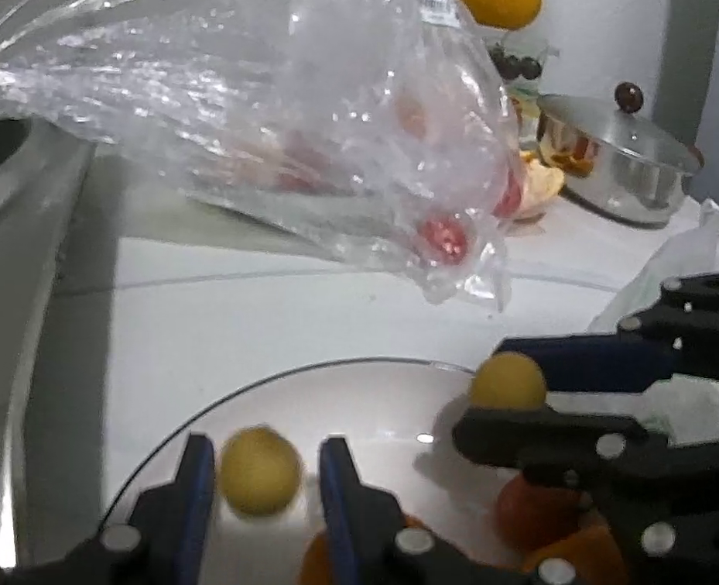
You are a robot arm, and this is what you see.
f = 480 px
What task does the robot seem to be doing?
Picking up small round fruit
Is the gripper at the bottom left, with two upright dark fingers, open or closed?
Open
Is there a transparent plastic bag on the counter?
Yes
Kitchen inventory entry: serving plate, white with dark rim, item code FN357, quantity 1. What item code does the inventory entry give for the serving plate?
FN357
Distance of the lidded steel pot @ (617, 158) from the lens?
~33.3 centimetres.
